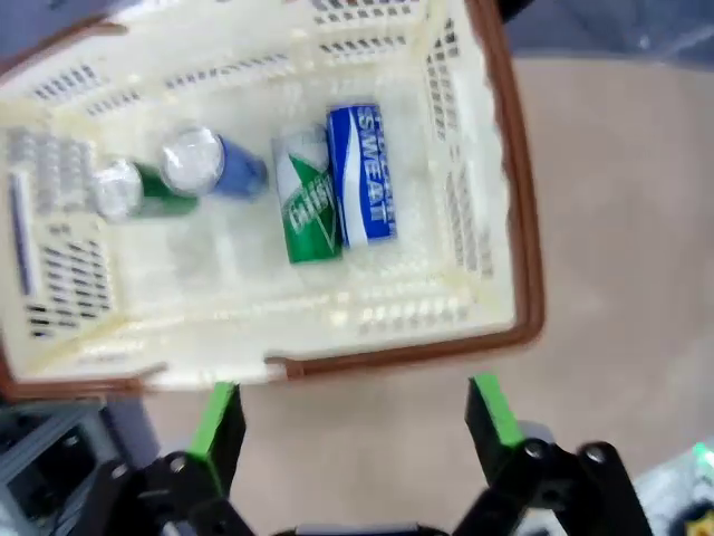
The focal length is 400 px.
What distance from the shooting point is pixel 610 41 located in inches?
42.89

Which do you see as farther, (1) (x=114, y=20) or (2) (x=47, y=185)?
(2) (x=47, y=185)

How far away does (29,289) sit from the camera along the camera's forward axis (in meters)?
0.27

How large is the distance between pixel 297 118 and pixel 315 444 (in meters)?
0.36

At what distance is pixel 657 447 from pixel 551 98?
1.671 ft

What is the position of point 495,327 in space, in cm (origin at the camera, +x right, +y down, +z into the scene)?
(7.9, 2.9, 21.8)

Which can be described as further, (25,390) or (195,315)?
(195,315)

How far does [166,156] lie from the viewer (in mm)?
268

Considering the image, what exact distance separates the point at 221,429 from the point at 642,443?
0.59 m

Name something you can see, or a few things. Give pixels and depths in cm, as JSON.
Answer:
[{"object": "green can", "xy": [307, 195], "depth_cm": 34.7}, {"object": "basket", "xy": [491, 223], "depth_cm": 23.0}]

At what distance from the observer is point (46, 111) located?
0.928 feet

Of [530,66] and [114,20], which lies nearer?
[114,20]

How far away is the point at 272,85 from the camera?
377mm

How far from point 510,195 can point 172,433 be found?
45.7cm

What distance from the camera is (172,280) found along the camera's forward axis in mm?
409

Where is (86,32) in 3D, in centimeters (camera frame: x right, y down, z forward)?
(-17.4, -15.7, 18.5)

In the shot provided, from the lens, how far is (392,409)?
431mm

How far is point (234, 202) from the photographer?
0.40 m
